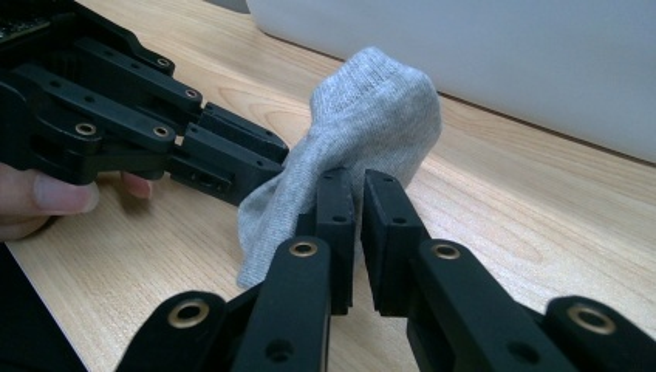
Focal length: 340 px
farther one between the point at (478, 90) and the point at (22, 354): the point at (478, 90)
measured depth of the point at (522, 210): 141 millimeters
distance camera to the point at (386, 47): 189 millimeters
